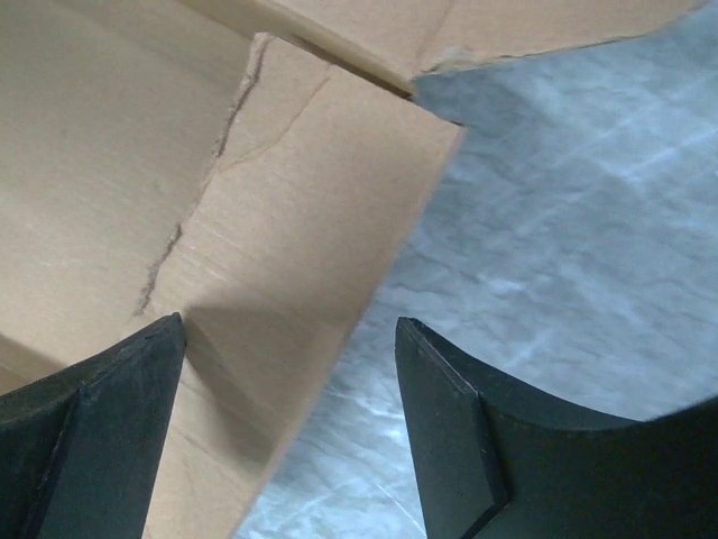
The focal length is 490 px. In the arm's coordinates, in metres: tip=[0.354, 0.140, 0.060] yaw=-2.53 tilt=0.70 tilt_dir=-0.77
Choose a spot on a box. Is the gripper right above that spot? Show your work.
Box: at (112, 163)
Spot straight below the gripper: (289, 328)
Gap right in the image ≈ -0.082 m
Gap up in the image ≈ 0.052 m
Image right, in the arm's axes = (cos(yaw), sin(yaw)) = (cos(-2.53), sin(-2.53)) = (-0.819, -0.574)
Image up, in the arm's axes = (-sin(yaw), cos(yaw)) = (0.574, -0.819)
Move = gap right × image right + gap up × image up = -0.082 × (-0.819, -0.574) + 0.052 × (0.574, -0.819) = (0.097, 0.004) m
Goal = tip + move = (0.354, 0.140) + (0.097, 0.004) = (0.451, 0.144) m
Distance to move = √(0.097² + 0.004²) = 0.097 m
Lined up (within 0.02 m)? 0.097 ≥ 0.02, so no
